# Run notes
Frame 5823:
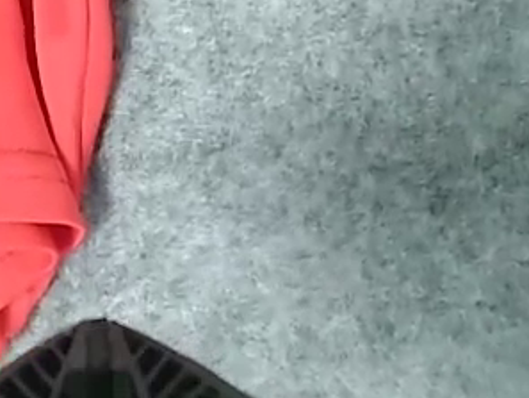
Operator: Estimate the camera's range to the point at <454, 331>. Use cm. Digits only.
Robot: 21.4
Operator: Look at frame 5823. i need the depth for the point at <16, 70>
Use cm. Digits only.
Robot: 20.0
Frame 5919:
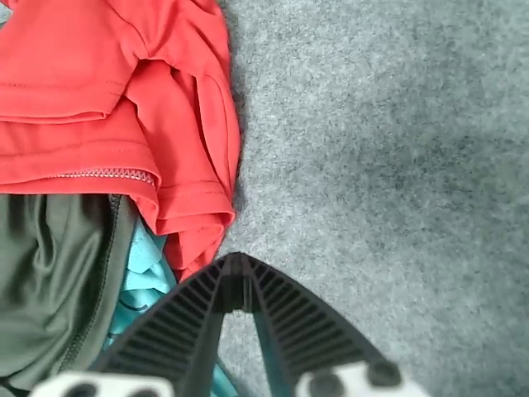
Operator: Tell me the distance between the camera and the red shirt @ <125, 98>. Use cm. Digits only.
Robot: 20.5
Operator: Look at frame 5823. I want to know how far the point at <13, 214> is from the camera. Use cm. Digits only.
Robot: 19.2
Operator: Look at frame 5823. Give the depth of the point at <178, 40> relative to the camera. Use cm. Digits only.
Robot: 21.9
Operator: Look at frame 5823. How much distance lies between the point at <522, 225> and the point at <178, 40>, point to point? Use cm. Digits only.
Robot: 10.1
